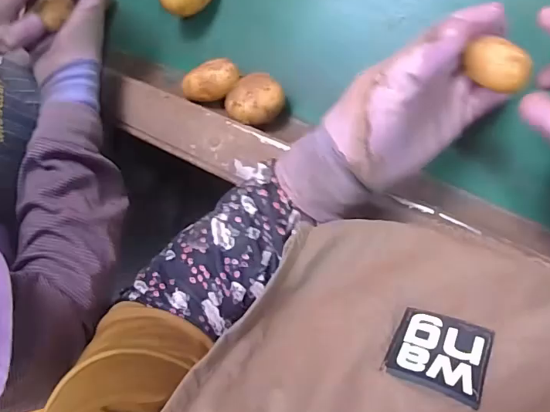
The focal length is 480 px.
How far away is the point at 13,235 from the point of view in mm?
339

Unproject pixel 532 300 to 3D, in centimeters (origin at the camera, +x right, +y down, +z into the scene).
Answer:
(12.5, 4.7, 20.7)

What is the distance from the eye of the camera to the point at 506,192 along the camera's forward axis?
0.369m

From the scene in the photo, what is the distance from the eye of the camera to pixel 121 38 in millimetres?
498

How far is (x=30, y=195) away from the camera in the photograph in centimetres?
33.3

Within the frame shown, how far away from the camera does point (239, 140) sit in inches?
15.63

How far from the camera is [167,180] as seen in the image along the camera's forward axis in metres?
0.544

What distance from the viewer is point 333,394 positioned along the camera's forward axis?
0.156 metres

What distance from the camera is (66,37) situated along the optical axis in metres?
0.373

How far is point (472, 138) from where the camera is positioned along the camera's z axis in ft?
1.211

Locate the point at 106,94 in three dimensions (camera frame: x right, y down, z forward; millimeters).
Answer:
(-173, -108, 449)

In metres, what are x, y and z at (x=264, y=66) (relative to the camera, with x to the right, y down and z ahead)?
(-0.014, -0.132, 0.443)
